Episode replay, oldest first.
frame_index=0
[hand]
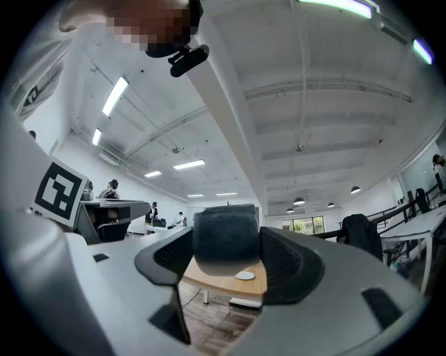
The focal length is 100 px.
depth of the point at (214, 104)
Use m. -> 0.90
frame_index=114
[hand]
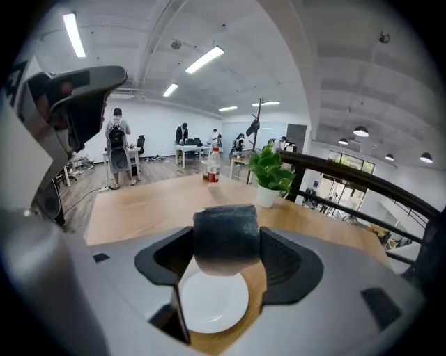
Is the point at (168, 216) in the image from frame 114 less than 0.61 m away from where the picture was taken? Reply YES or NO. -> YES
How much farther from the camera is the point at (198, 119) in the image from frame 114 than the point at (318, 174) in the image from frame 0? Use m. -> 1.95
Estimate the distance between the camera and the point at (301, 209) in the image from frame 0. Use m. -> 6.36
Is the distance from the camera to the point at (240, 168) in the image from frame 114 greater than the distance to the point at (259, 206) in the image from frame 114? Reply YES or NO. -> YES
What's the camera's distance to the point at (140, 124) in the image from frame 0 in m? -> 2.48
